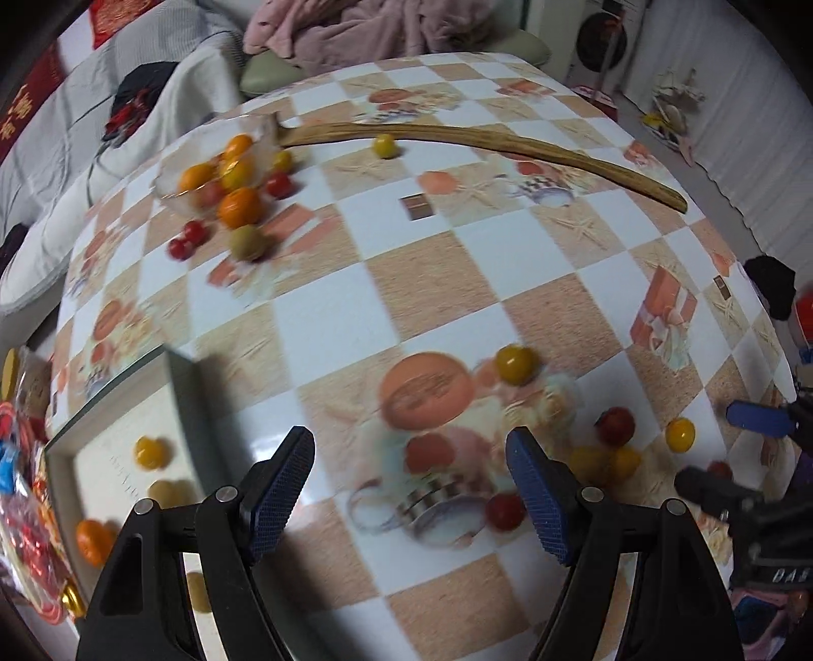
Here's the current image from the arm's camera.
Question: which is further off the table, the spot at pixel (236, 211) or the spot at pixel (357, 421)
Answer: the spot at pixel (236, 211)

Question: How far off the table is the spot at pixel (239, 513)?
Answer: about 3.6 inches

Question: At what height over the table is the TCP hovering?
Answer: about 1.2 inches

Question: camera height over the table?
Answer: about 6.5 inches

